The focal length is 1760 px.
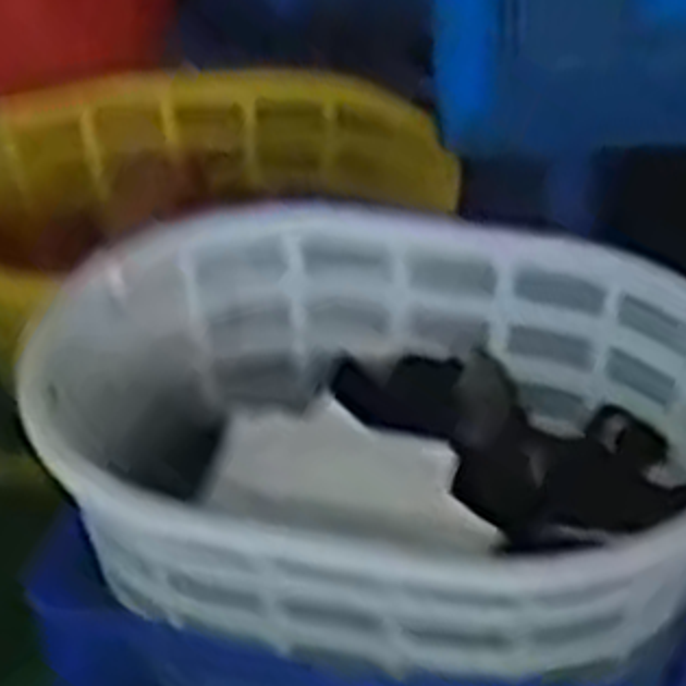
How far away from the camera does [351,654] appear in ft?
4.726

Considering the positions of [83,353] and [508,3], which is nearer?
[83,353]

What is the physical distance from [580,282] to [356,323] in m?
0.231

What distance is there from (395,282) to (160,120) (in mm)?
611

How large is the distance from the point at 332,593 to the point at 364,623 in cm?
4.4

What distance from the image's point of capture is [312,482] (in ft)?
5.269

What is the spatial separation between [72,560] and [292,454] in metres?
0.220

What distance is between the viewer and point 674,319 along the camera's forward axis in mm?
1596

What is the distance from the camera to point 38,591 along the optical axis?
5.245ft

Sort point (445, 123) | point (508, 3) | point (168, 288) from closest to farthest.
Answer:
point (168, 288) < point (508, 3) < point (445, 123)

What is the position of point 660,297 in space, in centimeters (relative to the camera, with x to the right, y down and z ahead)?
(28.8, -4.1, 158.3)

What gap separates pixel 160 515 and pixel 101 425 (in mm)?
242

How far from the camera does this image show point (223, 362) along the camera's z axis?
1750mm

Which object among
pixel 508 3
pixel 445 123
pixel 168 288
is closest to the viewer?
pixel 168 288

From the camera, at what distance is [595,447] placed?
1658 mm

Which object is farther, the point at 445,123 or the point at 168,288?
the point at 445,123

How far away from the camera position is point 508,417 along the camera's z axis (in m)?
1.701

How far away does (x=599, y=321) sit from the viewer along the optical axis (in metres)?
1.643

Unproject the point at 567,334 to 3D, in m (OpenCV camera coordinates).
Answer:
(0.212, -0.008, 1.658)

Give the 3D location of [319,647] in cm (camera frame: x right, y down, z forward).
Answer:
(-2.0, 25.1, 143.7)

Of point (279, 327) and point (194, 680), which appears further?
point (279, 327)

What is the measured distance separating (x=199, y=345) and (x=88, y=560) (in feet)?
0.816

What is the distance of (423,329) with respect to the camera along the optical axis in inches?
67.38
